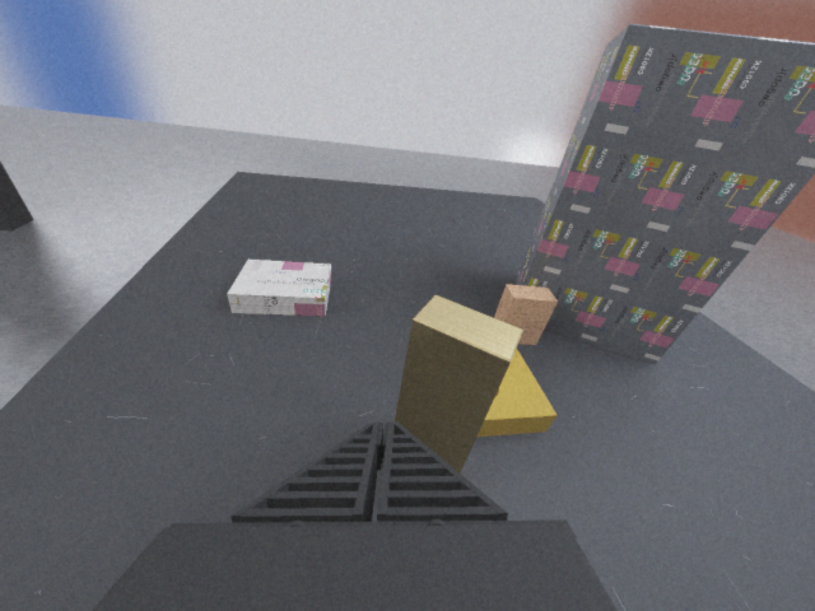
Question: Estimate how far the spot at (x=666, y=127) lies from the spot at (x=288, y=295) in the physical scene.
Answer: about 13.3 inches

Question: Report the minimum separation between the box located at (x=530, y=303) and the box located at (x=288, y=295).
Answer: about 6.9 inches

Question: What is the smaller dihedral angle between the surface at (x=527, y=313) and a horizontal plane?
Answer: about 90°

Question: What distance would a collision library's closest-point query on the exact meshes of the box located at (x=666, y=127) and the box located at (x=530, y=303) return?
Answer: about 0.4 inches

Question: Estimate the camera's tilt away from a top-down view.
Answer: about 54°

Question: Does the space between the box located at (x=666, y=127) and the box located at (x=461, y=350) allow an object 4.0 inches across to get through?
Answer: yes

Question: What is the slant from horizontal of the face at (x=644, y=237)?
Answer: about 90°

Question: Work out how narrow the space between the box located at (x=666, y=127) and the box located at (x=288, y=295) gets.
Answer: about 8.0 inches

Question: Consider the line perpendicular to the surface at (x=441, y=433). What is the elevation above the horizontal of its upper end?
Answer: about 0°

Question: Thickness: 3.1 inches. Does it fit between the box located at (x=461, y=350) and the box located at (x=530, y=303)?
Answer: yes

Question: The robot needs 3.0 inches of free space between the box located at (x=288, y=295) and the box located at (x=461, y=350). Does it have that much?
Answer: yes

